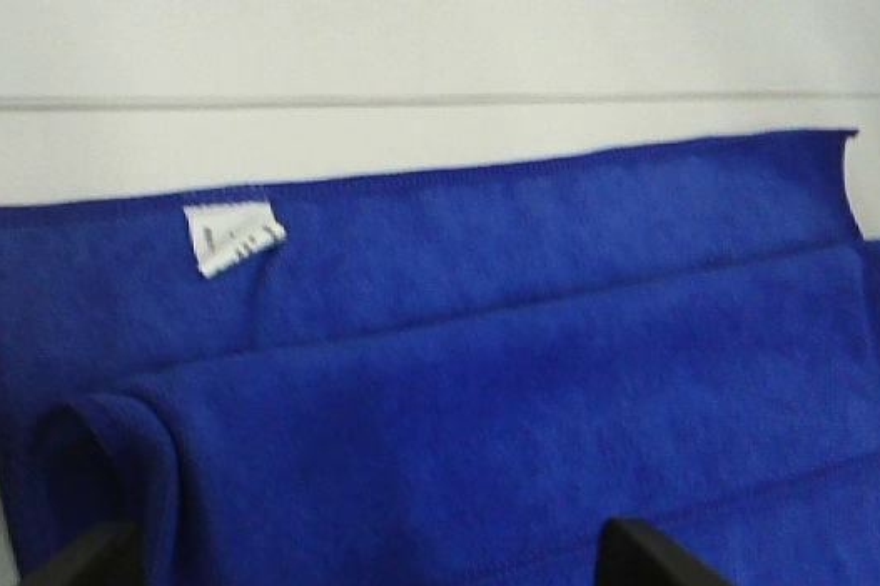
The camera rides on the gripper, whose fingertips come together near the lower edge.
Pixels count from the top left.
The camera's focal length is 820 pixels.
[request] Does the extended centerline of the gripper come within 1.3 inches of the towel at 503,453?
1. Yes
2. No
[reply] 2.
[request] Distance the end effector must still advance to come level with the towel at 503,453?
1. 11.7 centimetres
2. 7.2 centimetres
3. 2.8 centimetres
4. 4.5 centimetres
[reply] 1.
